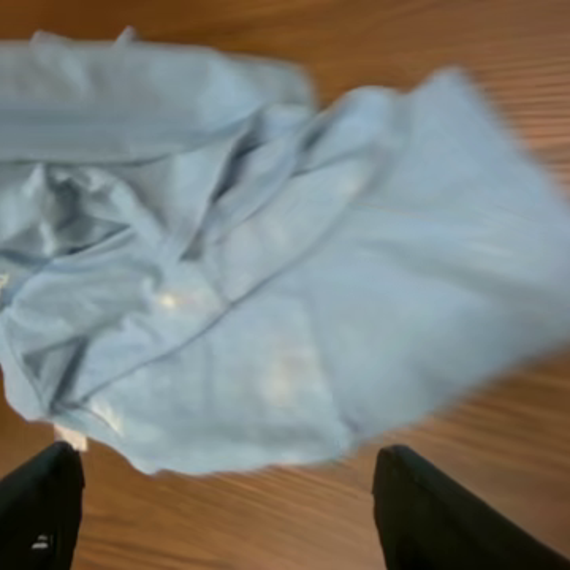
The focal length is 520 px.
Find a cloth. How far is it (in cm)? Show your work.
Location: (243, 269)
Opposite edges: (165, 467), (196, 47)
Apparent span = sqrt((196 - 165)^2 + (467 - 47)^2) = 421 px
Real span ≈ 29.3 cm
Depth = focal length * real span / apparent span = 520 * 29.3 / 421 = 36.2 cm
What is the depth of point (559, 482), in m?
0.258
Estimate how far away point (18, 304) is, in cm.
35.9
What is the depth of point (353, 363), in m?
0.312
